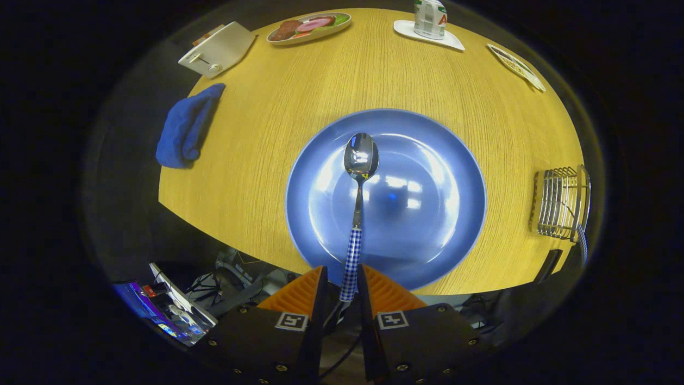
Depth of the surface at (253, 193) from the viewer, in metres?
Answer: 0.223 m
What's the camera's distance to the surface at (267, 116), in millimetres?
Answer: 225 mm
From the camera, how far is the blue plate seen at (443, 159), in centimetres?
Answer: 16.4 cm
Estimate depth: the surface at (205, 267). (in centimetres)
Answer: 89.9 cm
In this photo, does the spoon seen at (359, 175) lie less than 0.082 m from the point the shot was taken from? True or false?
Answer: False
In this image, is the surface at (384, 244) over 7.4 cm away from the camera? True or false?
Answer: True
